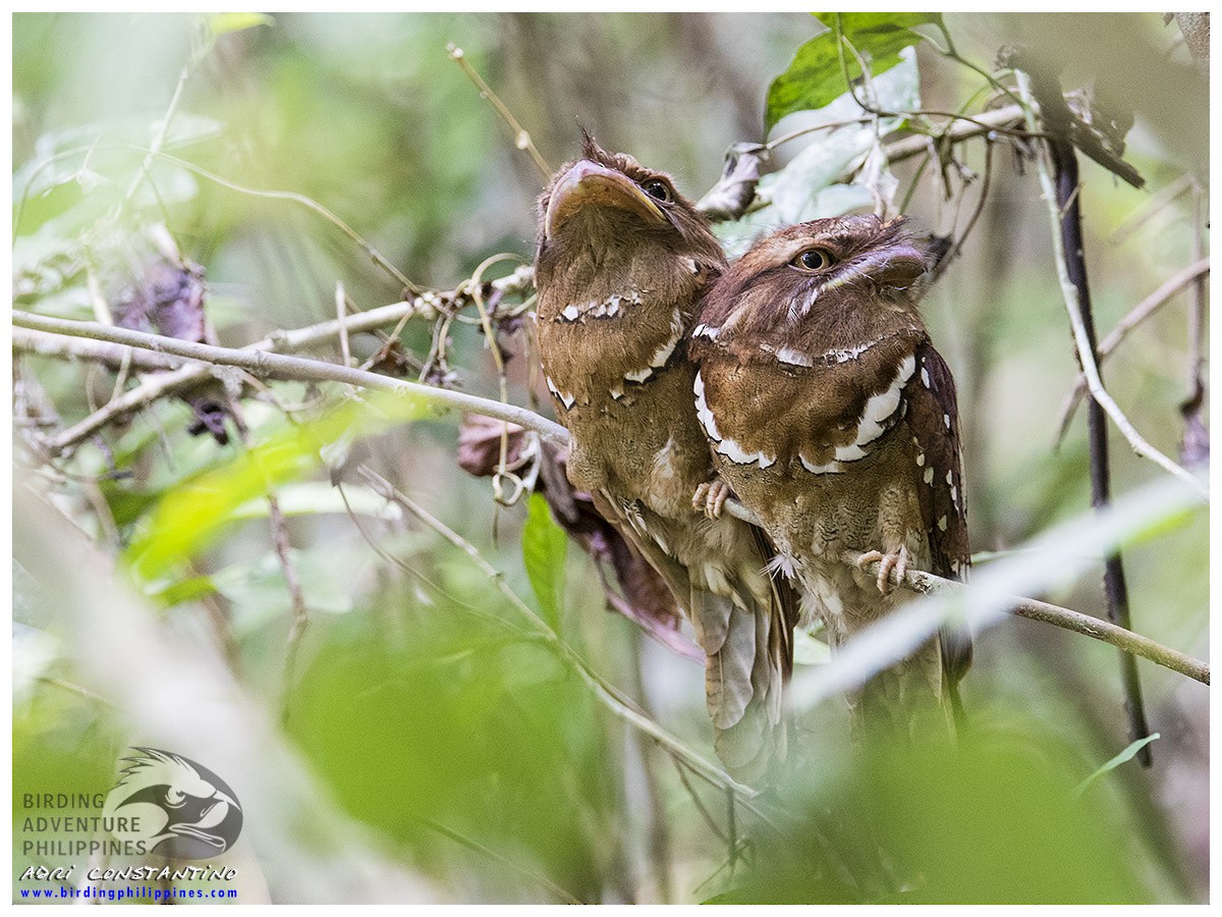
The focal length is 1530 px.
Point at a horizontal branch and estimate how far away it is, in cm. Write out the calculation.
Pixel: (560, 439)
Opposite edges: (12, 319), (1202, 661)
Size in pixels = √((1202 - 12)² + (661 - 319)²) = 1238 px
True size ≈ 42.2 cm
Distance from the camera = focal length × true size / size in pixels = 1530 × 42.2 / 1238 = 52.2 cm
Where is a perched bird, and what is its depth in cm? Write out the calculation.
Pixel: (653, 424)
Opposite edges: (585, 141), (760, 776)
Size in pixels = √((760 - 585)² + (776 - 141)²) = 659 px
True size ≈ 21.9 cm
Distance from the camera = focal length × true size / size in pixels = 1530 × 21.9 / 659 = 50.8 cm
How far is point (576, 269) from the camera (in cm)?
50.3
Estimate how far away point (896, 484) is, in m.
0.489
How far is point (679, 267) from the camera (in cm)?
50.5
